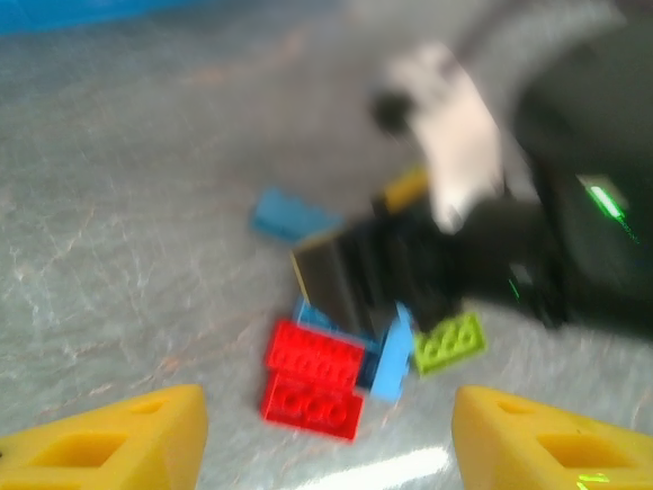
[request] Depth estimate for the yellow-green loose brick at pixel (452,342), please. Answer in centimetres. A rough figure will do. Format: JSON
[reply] {"result_cm": 35}
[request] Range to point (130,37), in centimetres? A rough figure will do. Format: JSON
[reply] {"result_cm": 32}
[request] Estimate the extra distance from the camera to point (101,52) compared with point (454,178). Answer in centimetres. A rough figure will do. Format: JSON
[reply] {"result_cm": 11}
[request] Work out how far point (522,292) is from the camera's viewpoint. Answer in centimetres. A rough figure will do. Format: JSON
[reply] {"result_cm": 19}
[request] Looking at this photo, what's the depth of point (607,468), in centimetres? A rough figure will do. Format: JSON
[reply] {"result_cm": 6}
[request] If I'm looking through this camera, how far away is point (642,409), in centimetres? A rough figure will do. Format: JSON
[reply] {"result_cm": 41}
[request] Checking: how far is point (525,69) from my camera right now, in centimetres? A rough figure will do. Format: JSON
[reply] {"result_cm": 44}
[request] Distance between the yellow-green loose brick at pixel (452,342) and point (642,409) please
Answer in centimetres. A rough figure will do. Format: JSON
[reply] {"result_cm": 22}
